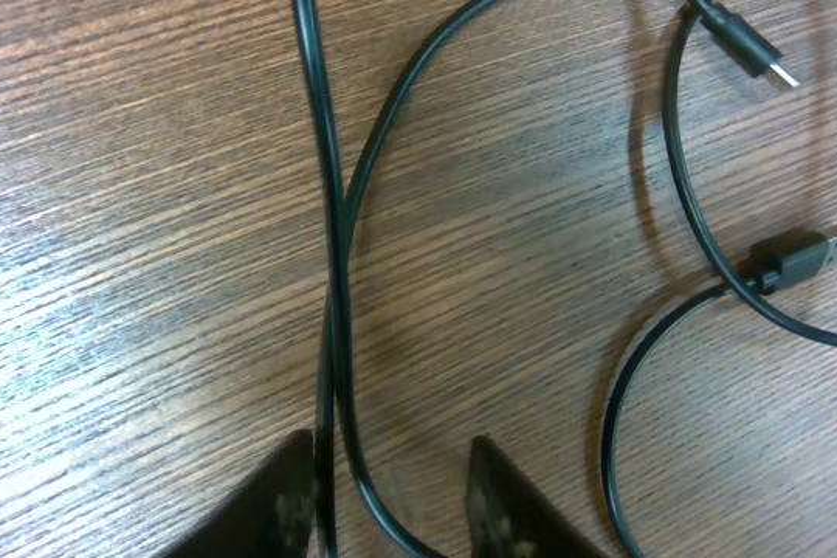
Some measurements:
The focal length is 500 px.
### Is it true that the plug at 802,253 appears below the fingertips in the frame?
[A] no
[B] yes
[A]

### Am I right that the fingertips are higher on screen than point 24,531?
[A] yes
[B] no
[A]

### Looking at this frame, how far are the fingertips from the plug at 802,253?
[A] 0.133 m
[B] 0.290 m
[A]

